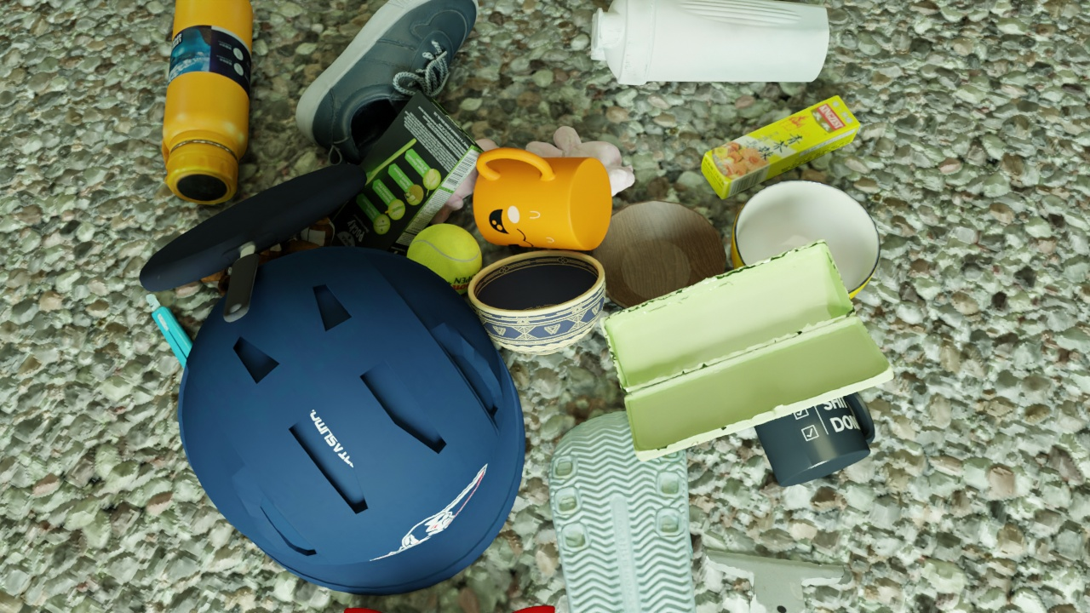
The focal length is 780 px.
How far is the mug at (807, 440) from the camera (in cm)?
60.9
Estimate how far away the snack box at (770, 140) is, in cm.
73.7
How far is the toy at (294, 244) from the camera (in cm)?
69.2
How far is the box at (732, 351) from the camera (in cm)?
58.9
